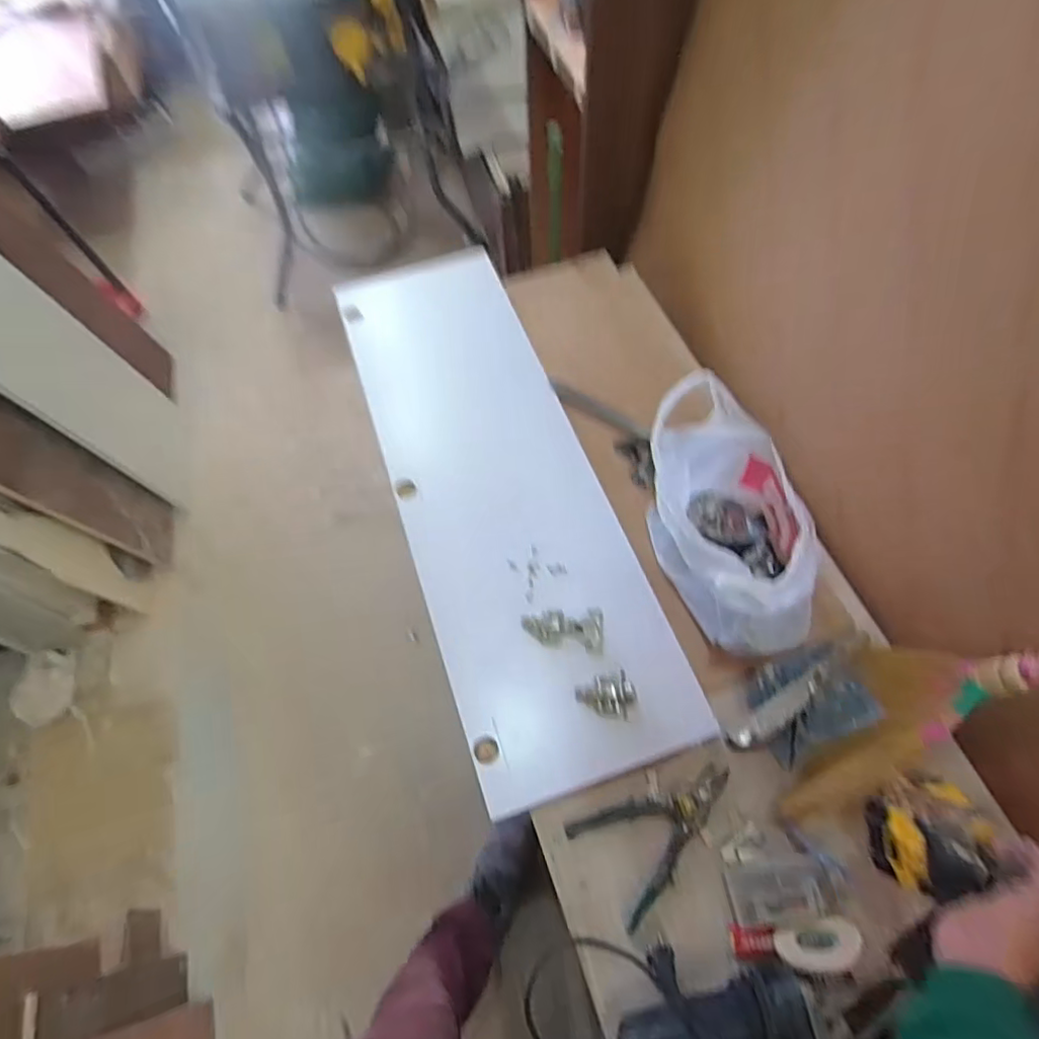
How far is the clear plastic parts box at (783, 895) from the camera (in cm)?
76.9
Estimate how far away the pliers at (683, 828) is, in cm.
82.4
